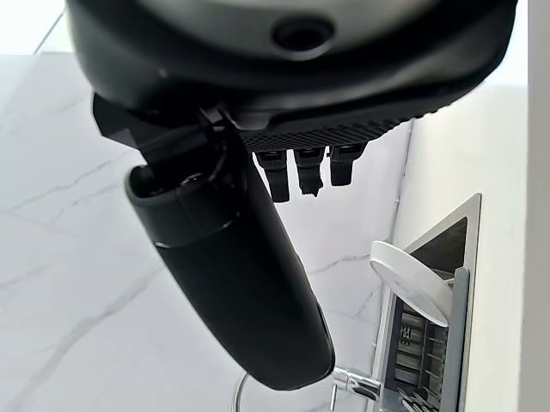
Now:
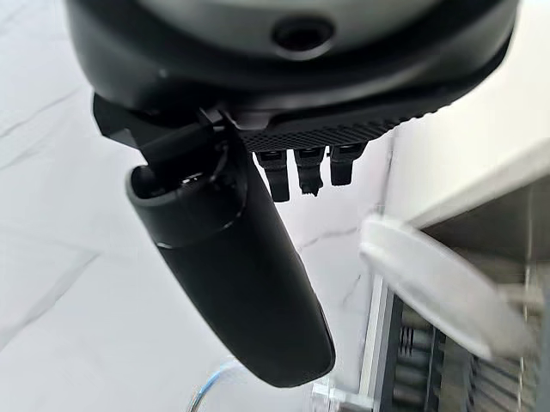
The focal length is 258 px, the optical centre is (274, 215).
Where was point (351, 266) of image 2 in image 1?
[364, 283]
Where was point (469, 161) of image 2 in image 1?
[439, 204]
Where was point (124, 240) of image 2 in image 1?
hidden
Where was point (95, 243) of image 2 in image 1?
hidden
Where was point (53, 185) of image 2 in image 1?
hidden
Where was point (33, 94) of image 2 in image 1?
hidden
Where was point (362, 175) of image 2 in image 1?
[373, 212]
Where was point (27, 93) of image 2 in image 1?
hidden
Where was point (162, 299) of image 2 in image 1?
hidden
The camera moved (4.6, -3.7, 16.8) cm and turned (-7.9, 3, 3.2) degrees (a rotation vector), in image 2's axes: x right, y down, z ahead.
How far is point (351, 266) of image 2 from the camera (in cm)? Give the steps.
Same point in image 1: (364, 283)
Lens distortion: small
Without the rotation = (364, 283) rotated by (7.9, -3, -3.2) degrees = (350, 241)
Parallax in y = 241 - 266 = -25 px
Pixels from centre = 241 - 215 = 26 px
Depth = (focal length · move down - pixels from centre · move ahead) / parallax = (258 · (-3.7) - 26 · 16.8) / (-25) = (-954.6 - 436.8) / (-25) = -1391.4 / (-25) = 55.7 cm
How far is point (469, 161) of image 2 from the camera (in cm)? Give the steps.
Same point in image 1: (439, 204)
Lens distortion: small
Without the rotation = (439, 204) rotated by (7.9, -3, -3.2) degrees = (421, 160)
Parallax in x = 421 - 469 = -48 px
Pixels from centre = 421 - 274 = 147 px
Depth = (focal length · move right - pixels from centre · move ahead) / parallax = (258 · 4.6 - 147 · 16.8) / (-48) = (1186.8 - 2469.6) / (-48) = -1282.8 / (-48) = 26.7 cm
